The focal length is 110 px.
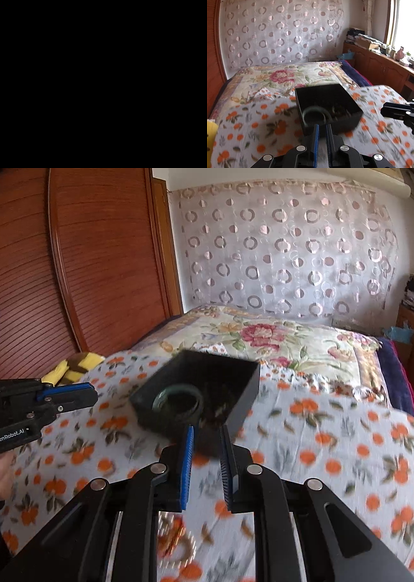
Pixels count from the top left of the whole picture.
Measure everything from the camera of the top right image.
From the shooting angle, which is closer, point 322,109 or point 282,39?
point 322,109

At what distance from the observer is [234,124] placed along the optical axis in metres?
0.233

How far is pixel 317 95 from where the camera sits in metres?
0.295

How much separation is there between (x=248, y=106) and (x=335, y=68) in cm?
115.7

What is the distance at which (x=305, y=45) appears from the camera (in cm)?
200.4

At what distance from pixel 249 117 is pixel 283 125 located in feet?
0.354

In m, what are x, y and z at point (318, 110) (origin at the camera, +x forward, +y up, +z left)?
(0.260, -0.066, -0.020)

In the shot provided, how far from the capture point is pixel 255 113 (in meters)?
0.275

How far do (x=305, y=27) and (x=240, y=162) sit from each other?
2069mm

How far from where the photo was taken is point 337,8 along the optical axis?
1734 millimetres

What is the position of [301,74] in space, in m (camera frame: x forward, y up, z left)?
(1.116, 0.098, 0.095)

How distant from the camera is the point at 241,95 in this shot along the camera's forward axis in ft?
2.452

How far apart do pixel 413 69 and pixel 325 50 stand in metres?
1.635

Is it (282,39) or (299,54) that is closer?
(282,39)

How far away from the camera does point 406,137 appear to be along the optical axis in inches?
7.07

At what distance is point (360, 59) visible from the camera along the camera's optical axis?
174.8 centimetres

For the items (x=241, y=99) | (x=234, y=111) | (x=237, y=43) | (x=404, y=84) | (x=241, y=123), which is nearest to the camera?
(x=241, y=123)
